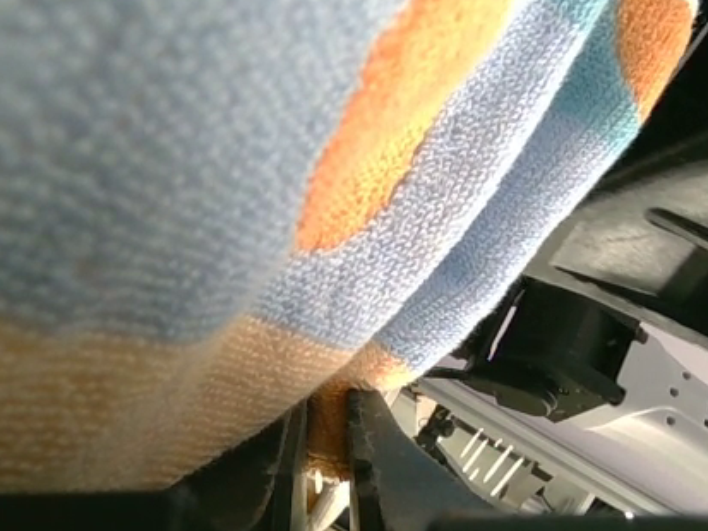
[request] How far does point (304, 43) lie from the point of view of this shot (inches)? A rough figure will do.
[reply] It's roughly 3 inches from the lens.
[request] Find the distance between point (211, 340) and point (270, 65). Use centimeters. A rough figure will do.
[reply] ~4 centimeters
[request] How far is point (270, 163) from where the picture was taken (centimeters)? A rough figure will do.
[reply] Around 8 centimeters.
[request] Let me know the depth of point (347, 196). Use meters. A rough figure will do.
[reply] Somewhere near 0.10 meters.
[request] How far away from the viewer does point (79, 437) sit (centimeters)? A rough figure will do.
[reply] Maybe 7 centimeters.
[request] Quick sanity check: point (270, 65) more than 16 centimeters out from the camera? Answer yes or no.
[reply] No.
